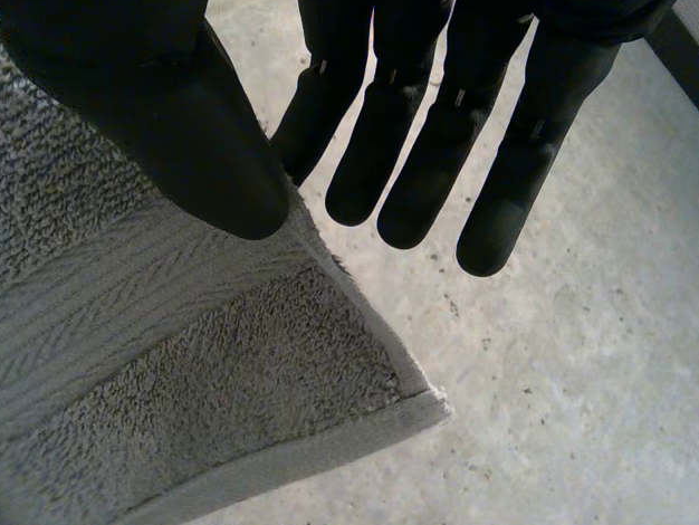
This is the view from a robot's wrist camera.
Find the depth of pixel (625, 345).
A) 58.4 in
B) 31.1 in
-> B)
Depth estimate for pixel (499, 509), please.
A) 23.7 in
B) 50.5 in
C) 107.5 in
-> A)
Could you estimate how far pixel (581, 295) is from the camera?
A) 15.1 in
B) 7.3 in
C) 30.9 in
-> C)
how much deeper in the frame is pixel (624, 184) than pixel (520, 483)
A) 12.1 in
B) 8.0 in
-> A)
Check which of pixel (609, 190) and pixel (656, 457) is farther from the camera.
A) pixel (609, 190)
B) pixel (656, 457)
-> A)
